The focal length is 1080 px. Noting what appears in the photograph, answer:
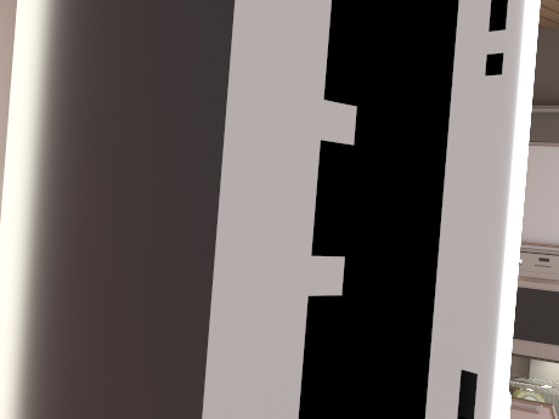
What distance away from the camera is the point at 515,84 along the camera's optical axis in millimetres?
3261

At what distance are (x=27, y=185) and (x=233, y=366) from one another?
0.71 m

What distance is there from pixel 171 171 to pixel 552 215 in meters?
4.31

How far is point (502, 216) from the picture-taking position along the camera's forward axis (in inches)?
128

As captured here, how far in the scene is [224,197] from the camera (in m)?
2.22

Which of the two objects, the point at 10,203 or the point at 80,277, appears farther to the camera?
the point at 10,203

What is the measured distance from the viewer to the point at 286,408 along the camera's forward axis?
8.00 feet

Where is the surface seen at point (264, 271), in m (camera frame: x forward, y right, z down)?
(2.34, -0.03, 0.13)

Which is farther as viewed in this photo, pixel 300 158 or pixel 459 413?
pixel 459 413

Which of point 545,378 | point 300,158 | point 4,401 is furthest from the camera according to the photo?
point 545,378

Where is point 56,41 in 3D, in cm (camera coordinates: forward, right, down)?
(253, -53, -40)

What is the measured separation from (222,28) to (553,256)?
435 centimetres

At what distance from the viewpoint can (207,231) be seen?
7.28 ft

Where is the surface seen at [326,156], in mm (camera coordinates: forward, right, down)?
(2501, 106, -123)

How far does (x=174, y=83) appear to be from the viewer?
2293 mm

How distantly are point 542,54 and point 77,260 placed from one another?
442 cm

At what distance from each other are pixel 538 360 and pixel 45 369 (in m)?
4.28

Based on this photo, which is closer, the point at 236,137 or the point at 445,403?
the point at 236,137

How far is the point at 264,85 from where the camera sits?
230cm

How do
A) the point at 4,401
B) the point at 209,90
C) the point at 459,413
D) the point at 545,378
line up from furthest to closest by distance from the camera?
the point at 545,378, the point at 459,413, the point at 4,401, the point at 209,90

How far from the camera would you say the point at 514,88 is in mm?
3256

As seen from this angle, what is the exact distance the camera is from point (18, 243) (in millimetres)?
2578

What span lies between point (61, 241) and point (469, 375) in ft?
4.29
